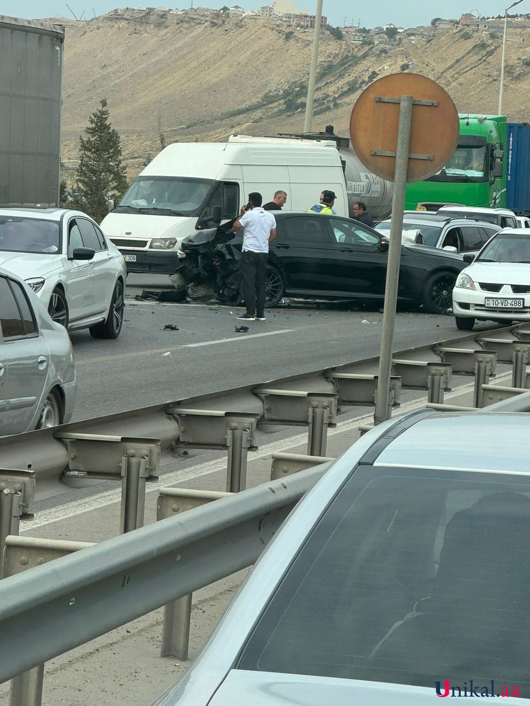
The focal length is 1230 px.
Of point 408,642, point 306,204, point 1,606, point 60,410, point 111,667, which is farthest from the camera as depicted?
point 306,204

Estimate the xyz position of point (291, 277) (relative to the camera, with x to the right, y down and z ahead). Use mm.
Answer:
(445, -1275, 20812)

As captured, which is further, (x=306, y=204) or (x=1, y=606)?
(x=306, y=204)

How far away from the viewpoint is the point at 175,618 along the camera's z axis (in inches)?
180

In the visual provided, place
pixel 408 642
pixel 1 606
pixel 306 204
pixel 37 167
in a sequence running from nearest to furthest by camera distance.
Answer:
pixel 408 642
pixel 1 606
pixel 37 167
pixel 306 204

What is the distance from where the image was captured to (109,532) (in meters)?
6.37

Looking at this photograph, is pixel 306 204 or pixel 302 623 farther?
pixel 306 204

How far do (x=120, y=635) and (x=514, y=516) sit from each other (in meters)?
2.59

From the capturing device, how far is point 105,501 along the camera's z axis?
7.13 meters

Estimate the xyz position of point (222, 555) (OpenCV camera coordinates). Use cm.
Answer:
(-14, 68, 412)

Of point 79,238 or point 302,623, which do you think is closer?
point 302,623

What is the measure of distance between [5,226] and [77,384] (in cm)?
343

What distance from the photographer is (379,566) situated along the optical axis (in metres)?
2.61

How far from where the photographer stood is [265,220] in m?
18.6

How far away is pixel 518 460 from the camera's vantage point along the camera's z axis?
282 centimetres

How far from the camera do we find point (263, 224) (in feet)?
61.0

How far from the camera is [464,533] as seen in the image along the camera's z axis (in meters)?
2.67

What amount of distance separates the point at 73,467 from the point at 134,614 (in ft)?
5.73

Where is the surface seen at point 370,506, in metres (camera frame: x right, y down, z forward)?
(0.24, 0.34, 2.75)

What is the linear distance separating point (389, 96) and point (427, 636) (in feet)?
21.5

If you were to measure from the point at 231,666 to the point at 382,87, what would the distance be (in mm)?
6710

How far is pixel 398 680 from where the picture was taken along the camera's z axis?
7.38 feet

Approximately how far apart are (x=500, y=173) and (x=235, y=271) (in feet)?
52.9
